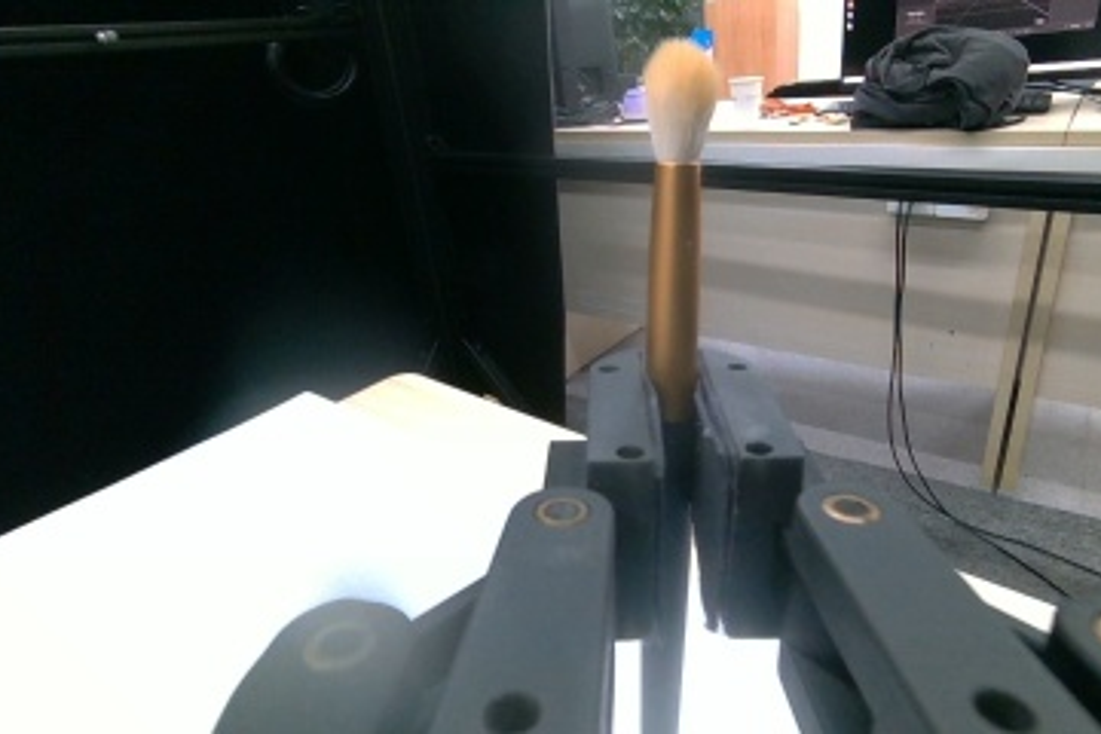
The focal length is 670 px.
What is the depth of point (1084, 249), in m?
1.137
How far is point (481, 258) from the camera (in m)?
1.463
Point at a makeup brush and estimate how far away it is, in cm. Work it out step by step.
Pixel: (680, 77)
Endpoints: (682, 41), (682, 420)
Size in pixels = 420 - 41 = 379 px
Real size: about 5.1 cm
Depth = focal length * real size / size in pixels = 670 * 5.1 / 379 = 9.0 cm
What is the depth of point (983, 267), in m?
1.235
